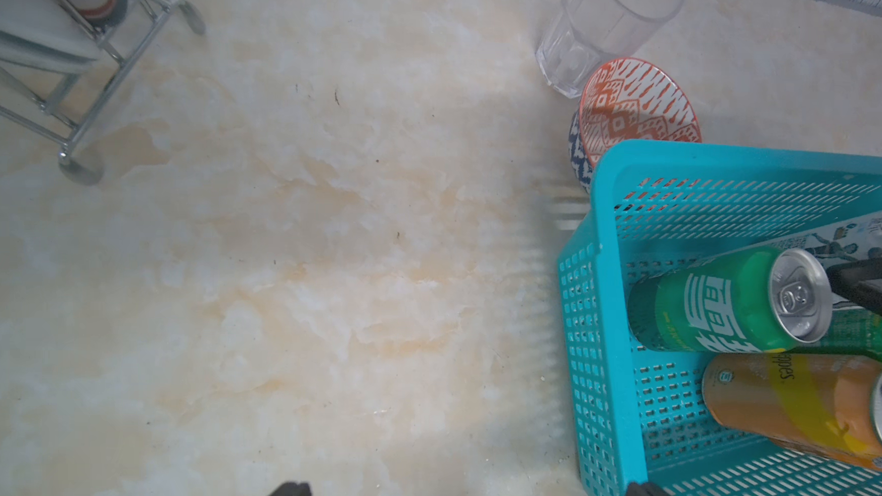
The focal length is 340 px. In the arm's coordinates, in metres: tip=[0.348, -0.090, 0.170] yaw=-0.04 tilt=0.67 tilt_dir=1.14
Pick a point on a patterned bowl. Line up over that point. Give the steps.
Patterned bowl: at (633, 101)
Going straight down, the gripper lands at: (393, 404)
Error right in the image ≈ 0.187 m
Error up in the image ≈ 0.227 m
Image right, in the arm's axes = (cos(yaw), sin(yaw)) = (cos(-0.04), sin(-0.04)) = (0.999, -0.040)
Image up, in the arm's axes = (-sin(yaw), cos(yaw)) = (0.040, 0.999)
Move = error right × image right + error up × image up = 0.187 × (0.999, -0.040) + 0.227 × (0.040, 0.999) = (0.196, 0.219) m
Target = tip + move = (0.348, -0.090) + (0.196, 0.219) = (0.544, 0.129) m
Distance to move = √(0.196² + 0.219²) = 0.294 m
Lined up before the move (within 0.02 m)? 0.294 ≥ 0.02, so no
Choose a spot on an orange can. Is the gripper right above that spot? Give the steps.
Orange can: at (842, 406)
Going straight down, the gripper lands at: (393, 404)
Error right in the image ≈ 0.275 m
Error up in the image ≈ 0.001 m
Image right, in the arm's axes = (cos(yaw), sin(yaw)) = (cos(-0.04), sin(-0.04)) = (0.999, -0.040)
Image up, in the arm's axes = (-sin(yaw), cos(yaw)) = (0.040, 0.999)
Move = error right × image right + error up × image up = 0.275 × (0.999, -0.040) + 0.001 × (0.040, 0.999) = (0.275, -0.010) m
Target = tip + move = (0.348, -0.090) + (0.275, -0.010) = (0.623, -0.100) m
Distance to move = √(0.275² + (-0.010)²) = 0.275 m
Lined up (within 0.02 m)? 0.275 ≥ 0.02, so no
